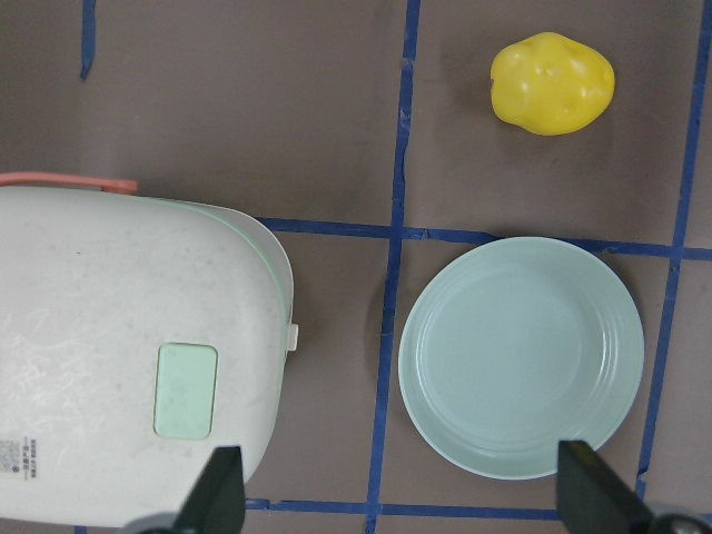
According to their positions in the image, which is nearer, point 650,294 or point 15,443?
point 15,443

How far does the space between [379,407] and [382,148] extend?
215 mm

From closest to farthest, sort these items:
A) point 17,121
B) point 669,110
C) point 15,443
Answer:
1. point 15,443
2. point 17,121
3. point 669,110

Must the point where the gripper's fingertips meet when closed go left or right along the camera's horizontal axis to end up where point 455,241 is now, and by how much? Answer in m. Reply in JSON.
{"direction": "right", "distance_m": 0.065}

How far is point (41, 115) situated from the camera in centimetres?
39.0

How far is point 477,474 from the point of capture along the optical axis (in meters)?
0.45

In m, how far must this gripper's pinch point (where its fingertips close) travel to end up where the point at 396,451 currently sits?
0.30

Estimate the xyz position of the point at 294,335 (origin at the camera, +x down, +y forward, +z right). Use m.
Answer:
(0.048, 0.346, -0.046)

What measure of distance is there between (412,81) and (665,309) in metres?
0.29

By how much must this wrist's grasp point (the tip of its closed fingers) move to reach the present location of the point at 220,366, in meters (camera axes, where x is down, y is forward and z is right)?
(-0.013, 0.077, -0.076)

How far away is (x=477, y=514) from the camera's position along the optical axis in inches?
17.82

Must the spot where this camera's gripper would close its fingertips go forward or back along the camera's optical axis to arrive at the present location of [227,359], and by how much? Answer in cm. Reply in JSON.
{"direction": "forward", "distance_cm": 7.8}

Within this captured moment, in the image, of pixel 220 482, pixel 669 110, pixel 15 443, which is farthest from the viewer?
pixel 669 110

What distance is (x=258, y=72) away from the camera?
396 mm

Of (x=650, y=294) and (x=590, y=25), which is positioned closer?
(x=590, y=25)

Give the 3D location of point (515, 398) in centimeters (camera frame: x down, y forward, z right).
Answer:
(11.4, 43.3, 12.9)

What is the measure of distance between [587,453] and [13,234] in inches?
9.45

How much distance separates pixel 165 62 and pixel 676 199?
1.395 feet

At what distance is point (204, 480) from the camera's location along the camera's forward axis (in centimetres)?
12.6

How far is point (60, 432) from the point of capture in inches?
9.22

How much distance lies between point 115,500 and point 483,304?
291mm

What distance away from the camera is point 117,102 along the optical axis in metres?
0.39

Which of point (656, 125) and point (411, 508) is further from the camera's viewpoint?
point (411, 508)

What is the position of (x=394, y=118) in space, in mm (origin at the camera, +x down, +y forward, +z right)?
(-115, 406, 25)

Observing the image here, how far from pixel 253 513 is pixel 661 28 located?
52.4cm

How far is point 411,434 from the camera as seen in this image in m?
0.44

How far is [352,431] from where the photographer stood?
0.44 meters
